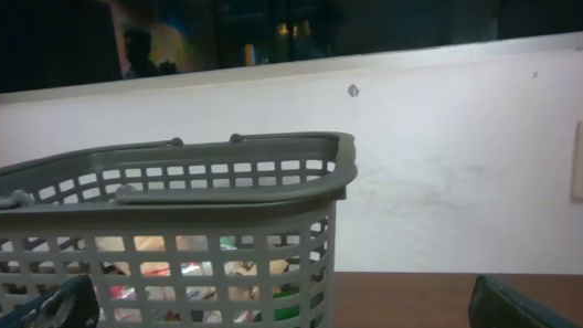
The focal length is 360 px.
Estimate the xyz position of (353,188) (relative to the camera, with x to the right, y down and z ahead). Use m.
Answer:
(0.111, 0.043, 0.639)

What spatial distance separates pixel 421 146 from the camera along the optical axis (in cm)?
60.3

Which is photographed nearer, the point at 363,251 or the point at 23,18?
the point at 363,251

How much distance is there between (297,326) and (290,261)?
0.212ft

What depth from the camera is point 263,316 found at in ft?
0.97

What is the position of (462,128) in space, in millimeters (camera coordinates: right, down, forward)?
(278, -58, 585)

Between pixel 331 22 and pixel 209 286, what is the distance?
51.6cm

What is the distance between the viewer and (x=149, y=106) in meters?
0.67

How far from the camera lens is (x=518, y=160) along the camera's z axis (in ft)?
1.90

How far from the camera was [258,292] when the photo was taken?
29.9cm

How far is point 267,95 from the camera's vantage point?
62.9 centimetres

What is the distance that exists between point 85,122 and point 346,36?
532 mm

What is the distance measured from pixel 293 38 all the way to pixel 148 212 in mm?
490

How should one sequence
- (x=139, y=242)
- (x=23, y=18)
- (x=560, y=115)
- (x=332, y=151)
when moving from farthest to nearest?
(x=23, y=18)
(x=560, y=115)
(x=332, y=151)
(x=139, y=242)

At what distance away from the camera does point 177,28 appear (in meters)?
0.69

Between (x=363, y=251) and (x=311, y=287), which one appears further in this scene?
(x=363, y=251)

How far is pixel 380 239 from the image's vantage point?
65.1 centimetres

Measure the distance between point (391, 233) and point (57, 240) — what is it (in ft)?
1.70

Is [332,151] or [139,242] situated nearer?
[139,242]

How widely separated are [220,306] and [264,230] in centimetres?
8.0

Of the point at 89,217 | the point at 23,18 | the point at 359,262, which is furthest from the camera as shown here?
the point at 23,18

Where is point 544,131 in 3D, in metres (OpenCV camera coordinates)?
(0.399, -0.050, 0.564)

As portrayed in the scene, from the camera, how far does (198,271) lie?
29.4 centimetres
